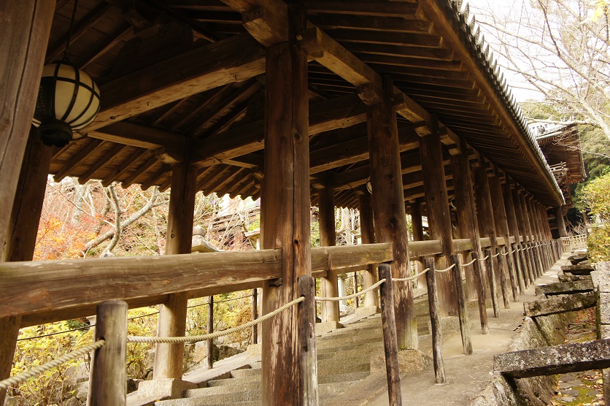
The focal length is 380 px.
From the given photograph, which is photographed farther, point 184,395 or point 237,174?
point 237,174

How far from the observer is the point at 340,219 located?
1955cm

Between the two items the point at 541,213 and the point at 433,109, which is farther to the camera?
the point at 541,213

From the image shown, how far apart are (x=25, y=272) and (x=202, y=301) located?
10.4 m

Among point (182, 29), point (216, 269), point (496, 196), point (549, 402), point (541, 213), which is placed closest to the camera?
point (216, 269)

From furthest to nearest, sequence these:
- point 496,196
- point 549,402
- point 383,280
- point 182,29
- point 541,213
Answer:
point 541,213 > point 496,196 > point 549,402 > point 182,29 > point 383,280

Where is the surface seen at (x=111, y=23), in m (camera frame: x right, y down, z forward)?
(-1.90, -1.76, 3.76)

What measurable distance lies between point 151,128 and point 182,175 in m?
0.76

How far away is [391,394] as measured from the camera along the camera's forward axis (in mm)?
2994

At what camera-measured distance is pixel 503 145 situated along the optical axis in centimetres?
708

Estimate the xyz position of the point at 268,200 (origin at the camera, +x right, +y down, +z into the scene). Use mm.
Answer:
(-276, -20, 2932)

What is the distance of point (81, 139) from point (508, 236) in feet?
30.6

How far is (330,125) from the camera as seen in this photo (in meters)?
4.88

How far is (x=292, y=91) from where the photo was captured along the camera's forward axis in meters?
3.05

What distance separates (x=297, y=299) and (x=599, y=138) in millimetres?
30244

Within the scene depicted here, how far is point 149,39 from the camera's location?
3.87 meters

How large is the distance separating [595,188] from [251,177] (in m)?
11.5

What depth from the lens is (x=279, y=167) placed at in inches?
115

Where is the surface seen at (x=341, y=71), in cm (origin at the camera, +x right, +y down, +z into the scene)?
(37, -134, 391)

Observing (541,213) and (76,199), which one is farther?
(541,213)

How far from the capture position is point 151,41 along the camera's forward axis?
12.7 ft

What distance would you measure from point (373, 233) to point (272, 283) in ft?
22.9

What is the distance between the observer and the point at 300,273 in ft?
9.11
